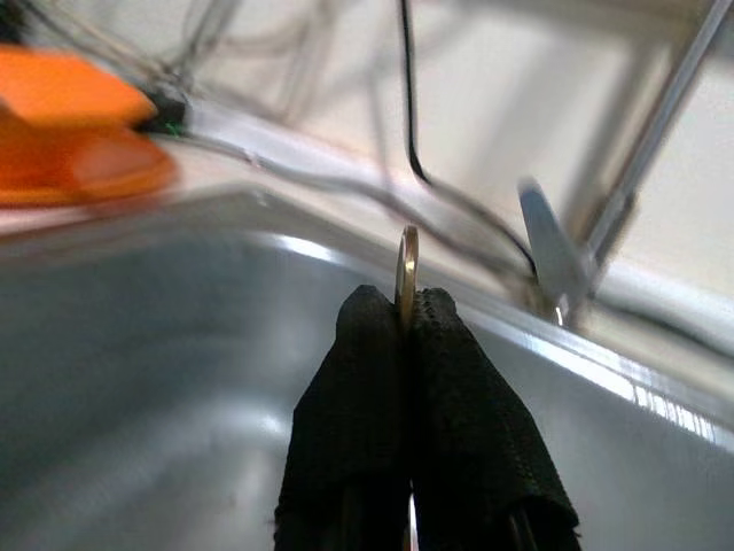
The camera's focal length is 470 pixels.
the thin gold-edged metal utensil at column 407, row 258 depth:
3.7 inches
the spot at pixel column 476, row 398 compared to the spot at pixel column 172, row 186, nearer:
the spot at pixel column 476, row 398
camera distance difference the spot at pixel column 523, row 69 vs the spot at pixel column 608, row 218:
2.2 inches
nearest to cam (the spot at pixel column 407, row 309|the spot at pixel column 345, row 56):
the spot at pixel column 407, row 309
the thin gold-edged metal utensil at column 407, row 258–the spot at pixel column 407, row 309 distance:
0.5 inches
distance from camera to the spot at pixel column 631, row 339:
12.0 inches
